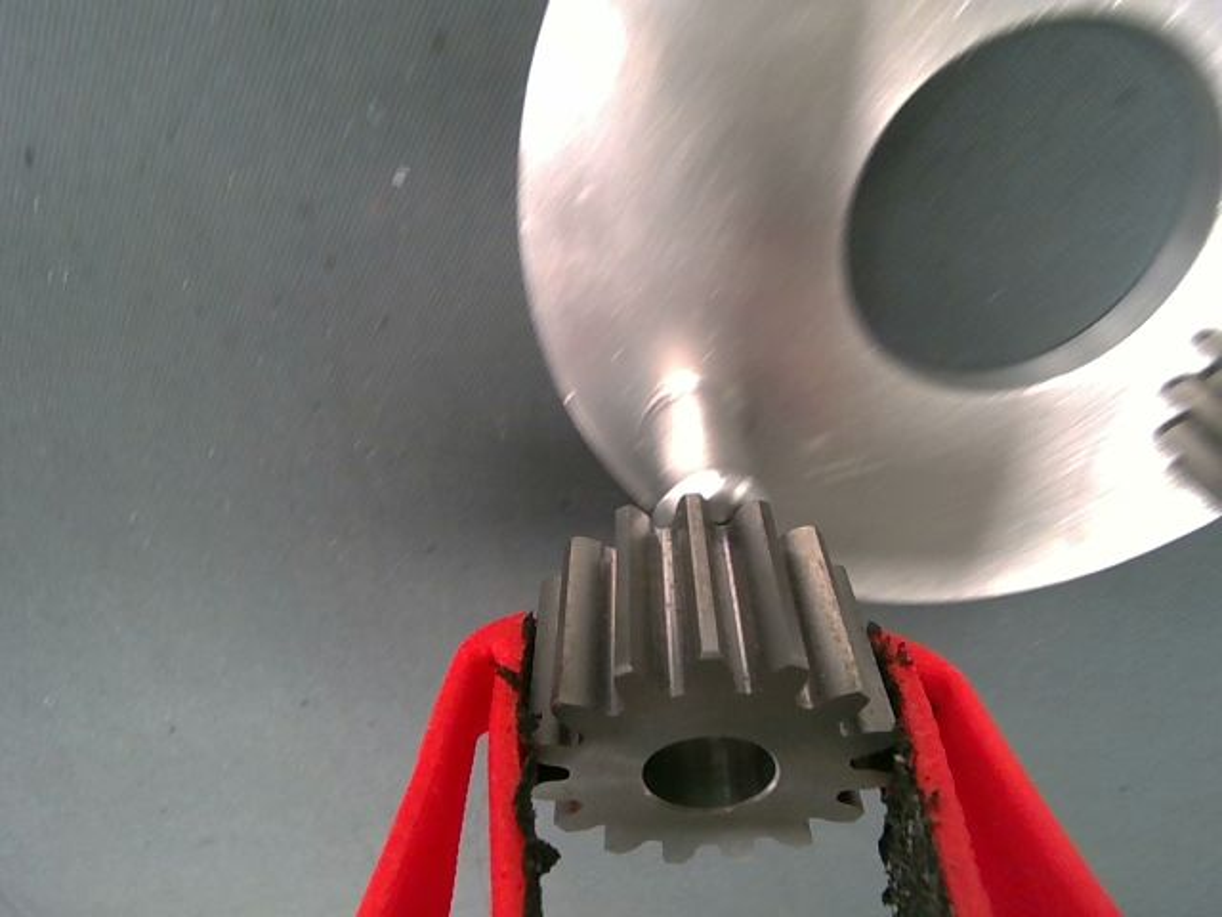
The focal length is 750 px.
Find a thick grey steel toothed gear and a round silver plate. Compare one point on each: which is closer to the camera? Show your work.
Thick grey steel toothed gear: at (711, 698), depth ≈ 7.5 cm
Round silver plate: at (701, 134), depth ≈ 9.6 cm
Depths: 7.5 < 9.6
Closer to the camera: thick grey steel toothed gear
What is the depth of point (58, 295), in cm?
11.1
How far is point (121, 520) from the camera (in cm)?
13.4
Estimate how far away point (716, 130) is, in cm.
9.6
